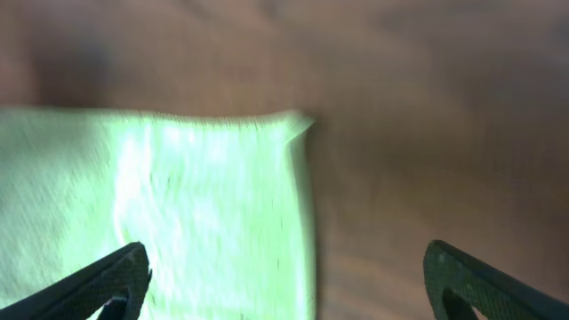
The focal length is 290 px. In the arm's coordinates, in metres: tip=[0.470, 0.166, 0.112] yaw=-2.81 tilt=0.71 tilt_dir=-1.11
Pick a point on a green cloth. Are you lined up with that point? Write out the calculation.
Green cloth: at (180, 183)
Going straight down, the gripper lands at: (301, 251)
Error right in the picture ≈ -0.095 m
Error up in the picture ≈ 0.051 m
Picture right, in the arm's axes = (cos(yaw), sin(yaw)) = (cos(-2.81), sin(-2.81)) = (-0.946, -0.326)
Picture up, in the arm's axes = (-sin(yaw), cos(yaw)) = (0.326, -0.946)
Move = error right × picture right + error up × picture up = -0.095 × (-0.946, -0.326) + 0.051 × (0.326, -0.946) = (0.106, -0.017) m
Goal = tip + move = (0.470, 0.166) + (0.106, -0.017) = (0.576, 0.149) m
Distance to move = √(0.106² + (-0.017)²) = 0.107 m
Lined up (within 0.02 m)? 0.107 ≥ 0.02, so no
